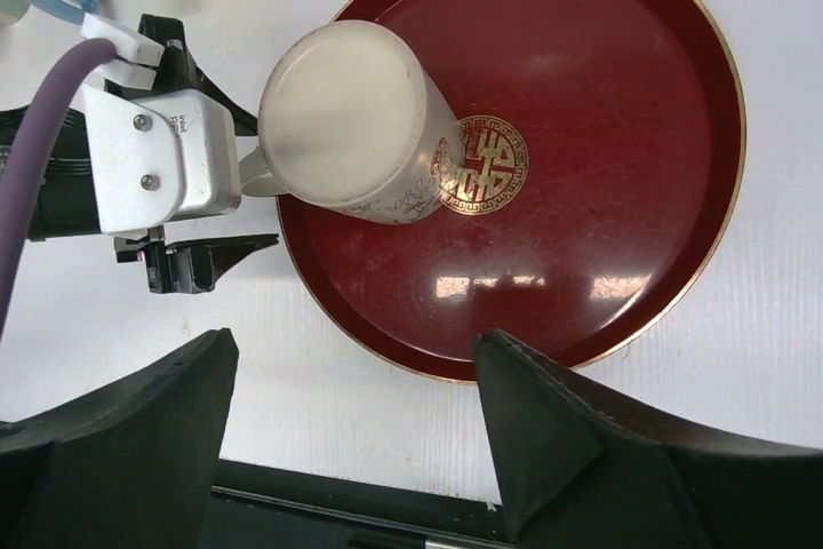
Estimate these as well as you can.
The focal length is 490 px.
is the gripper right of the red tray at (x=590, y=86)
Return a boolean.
False
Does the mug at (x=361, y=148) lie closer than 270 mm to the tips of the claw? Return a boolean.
True
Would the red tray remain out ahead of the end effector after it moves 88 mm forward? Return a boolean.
True
